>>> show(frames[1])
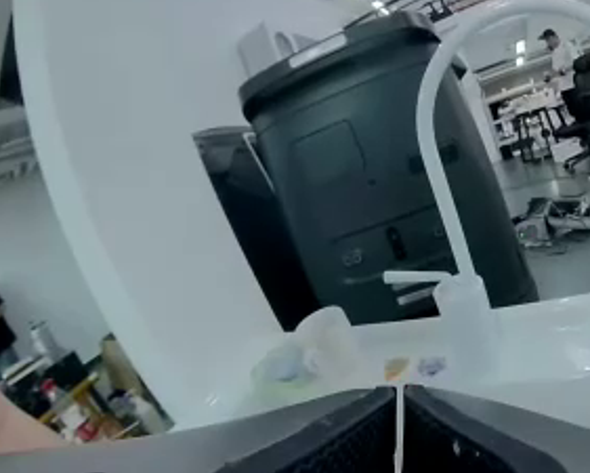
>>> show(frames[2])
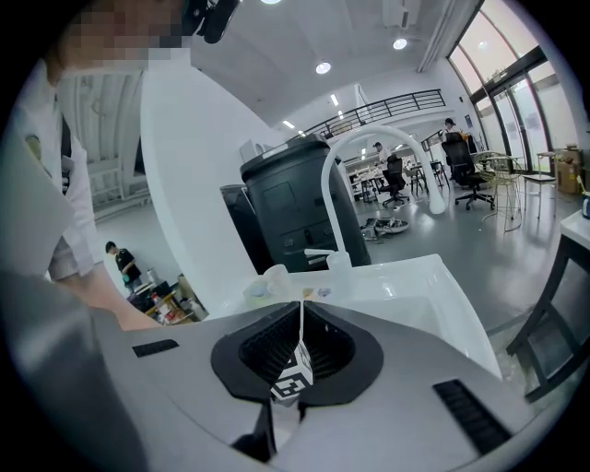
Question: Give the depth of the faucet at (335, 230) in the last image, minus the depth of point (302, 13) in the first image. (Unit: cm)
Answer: -240.5 cm

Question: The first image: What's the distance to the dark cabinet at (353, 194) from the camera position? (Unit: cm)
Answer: 71.0 cm

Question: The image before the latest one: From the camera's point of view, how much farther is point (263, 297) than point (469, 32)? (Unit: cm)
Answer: 47.6 cm

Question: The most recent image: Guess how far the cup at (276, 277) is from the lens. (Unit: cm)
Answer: 42.5 cm

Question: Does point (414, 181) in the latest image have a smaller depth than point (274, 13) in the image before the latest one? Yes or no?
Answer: No

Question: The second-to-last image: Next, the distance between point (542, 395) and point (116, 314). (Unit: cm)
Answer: 64.6 cm

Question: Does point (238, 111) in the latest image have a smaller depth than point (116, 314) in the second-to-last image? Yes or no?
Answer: No

